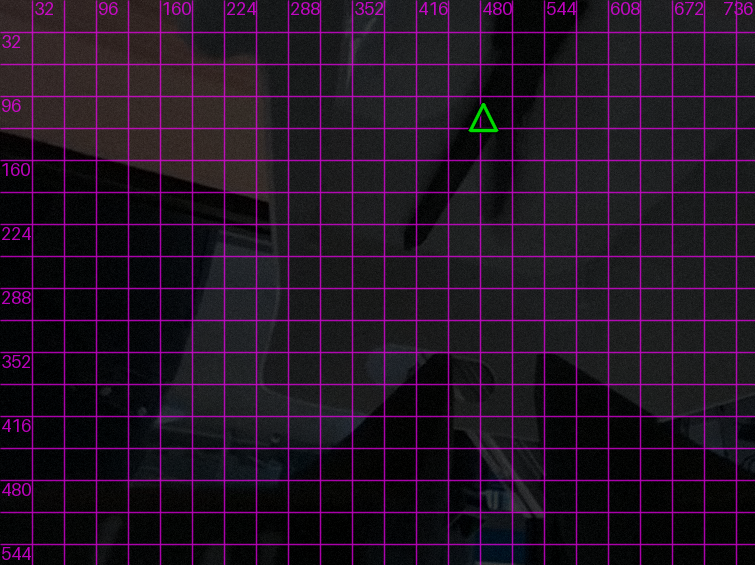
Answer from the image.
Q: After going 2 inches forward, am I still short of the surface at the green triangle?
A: yes
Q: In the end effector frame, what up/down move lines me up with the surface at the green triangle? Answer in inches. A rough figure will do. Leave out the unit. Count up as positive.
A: 2
